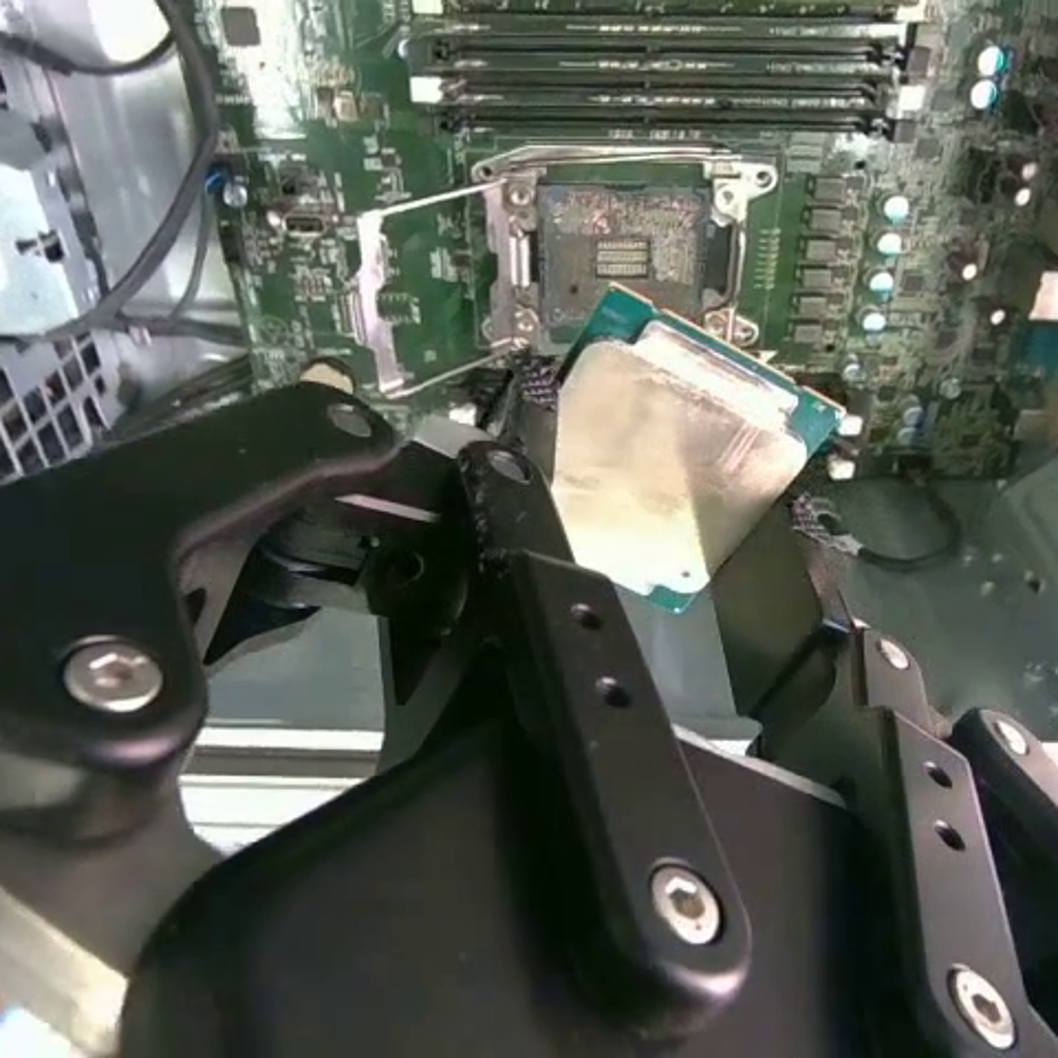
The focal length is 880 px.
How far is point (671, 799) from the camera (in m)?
0.070
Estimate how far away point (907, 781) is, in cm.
8.9
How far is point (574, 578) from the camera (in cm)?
9.2
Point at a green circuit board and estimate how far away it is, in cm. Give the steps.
Pixel: (768, 166)
Edges: (223, 238), (1034, 238)
Apparent span = 1034 - 223 = 811 px
True span: about 28.3 cm
Depth = focal length * true span / apparent span = 880 * 28.3 / 811 = 30.7 cm
